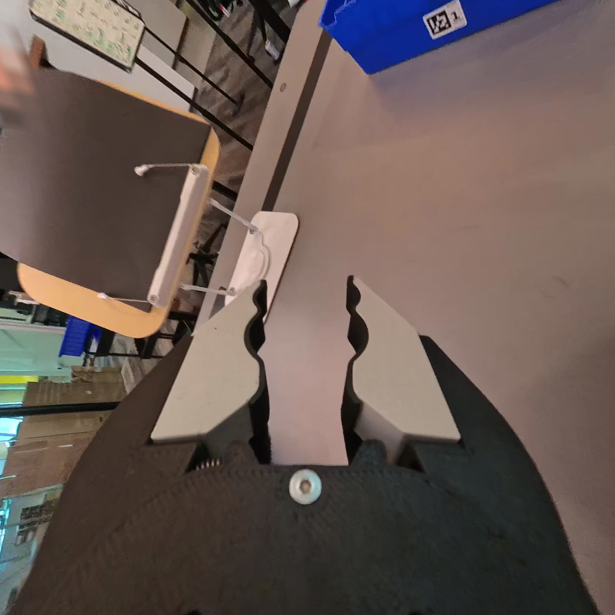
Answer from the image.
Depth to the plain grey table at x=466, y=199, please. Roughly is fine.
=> Approx. 0.27 m.
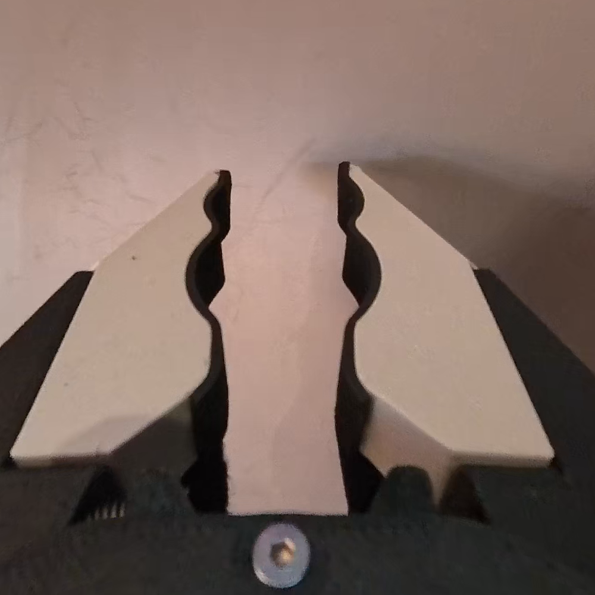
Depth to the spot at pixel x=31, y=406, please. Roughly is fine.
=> Approx. 0.07 m.
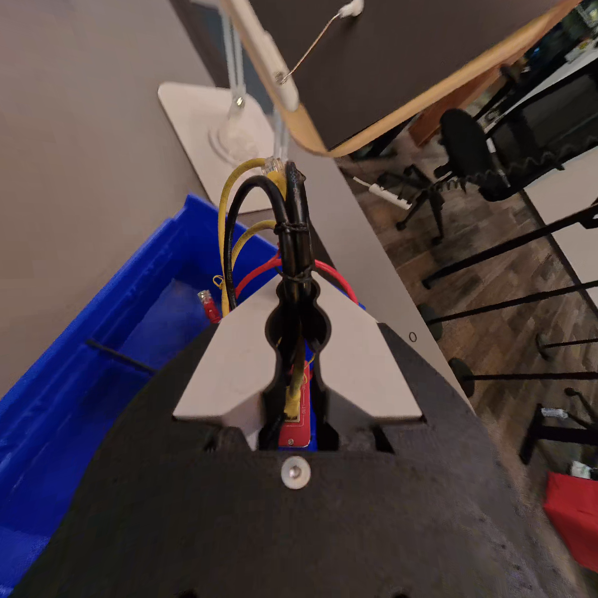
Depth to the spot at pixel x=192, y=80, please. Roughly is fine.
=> Approx. 0.41 m.
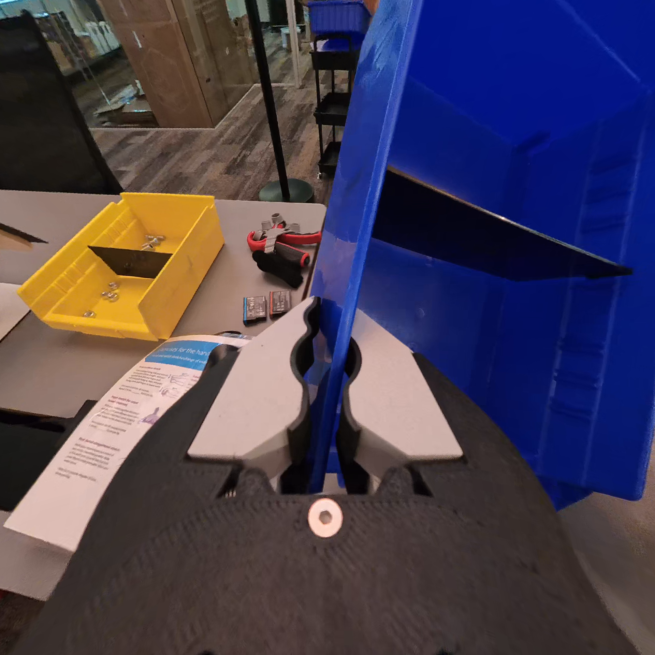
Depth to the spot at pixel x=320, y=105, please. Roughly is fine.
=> Approx. 1.74 m.
